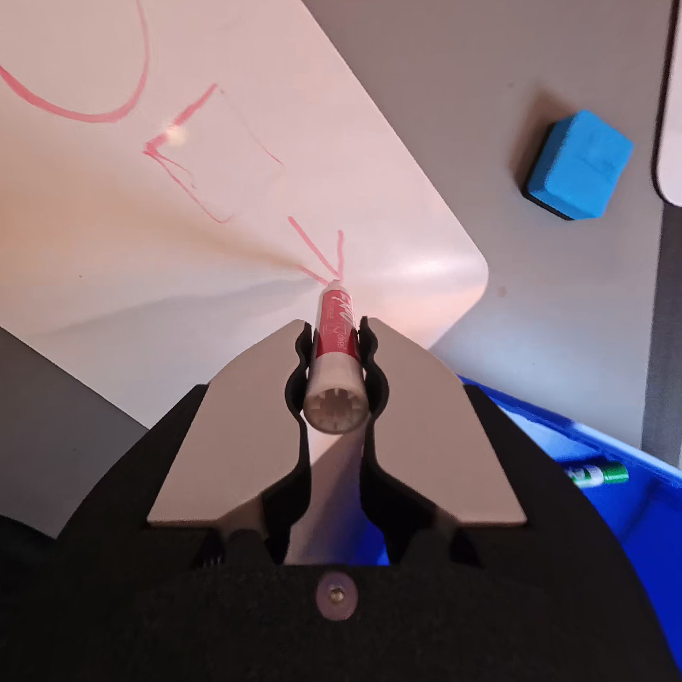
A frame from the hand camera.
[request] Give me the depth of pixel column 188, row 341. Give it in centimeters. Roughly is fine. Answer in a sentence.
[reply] It's about 21 cm away.
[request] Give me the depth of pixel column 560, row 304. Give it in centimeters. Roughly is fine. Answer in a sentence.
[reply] It's about 27 cm away.
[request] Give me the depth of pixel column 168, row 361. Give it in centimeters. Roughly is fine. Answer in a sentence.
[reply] It's about 21 cm away.
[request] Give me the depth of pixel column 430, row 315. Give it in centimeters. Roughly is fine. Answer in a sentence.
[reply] It's about 24 cm away.
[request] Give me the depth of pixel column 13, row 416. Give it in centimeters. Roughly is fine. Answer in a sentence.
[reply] It's about 20 cm away.
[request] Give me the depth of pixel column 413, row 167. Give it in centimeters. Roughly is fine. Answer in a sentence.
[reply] It's about 22 cm away.
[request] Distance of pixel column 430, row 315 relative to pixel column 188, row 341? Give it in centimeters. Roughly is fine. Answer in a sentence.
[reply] My estimate is 16 cm.
